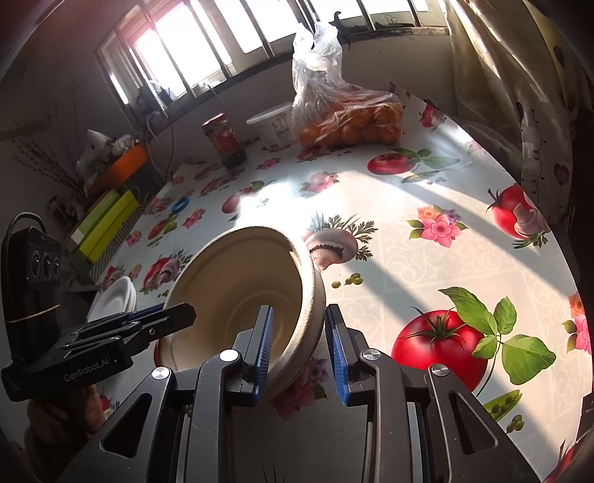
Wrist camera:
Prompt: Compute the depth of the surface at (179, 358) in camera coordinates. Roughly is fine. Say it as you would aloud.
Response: Five inches.

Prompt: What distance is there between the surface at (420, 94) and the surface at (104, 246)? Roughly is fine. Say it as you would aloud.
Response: Thirty-nine inches.

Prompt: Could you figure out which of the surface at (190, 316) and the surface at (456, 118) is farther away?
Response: The surface at (456, 118).

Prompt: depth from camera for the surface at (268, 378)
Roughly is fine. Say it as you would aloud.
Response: Four inches.

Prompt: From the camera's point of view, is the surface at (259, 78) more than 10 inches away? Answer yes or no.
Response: Yes.

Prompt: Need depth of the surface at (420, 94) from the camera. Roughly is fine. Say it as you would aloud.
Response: Seventeen inches.

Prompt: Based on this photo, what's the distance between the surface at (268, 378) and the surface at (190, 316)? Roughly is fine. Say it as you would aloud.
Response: Three inches.

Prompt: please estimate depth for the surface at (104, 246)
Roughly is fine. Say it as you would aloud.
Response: Twenty inches.

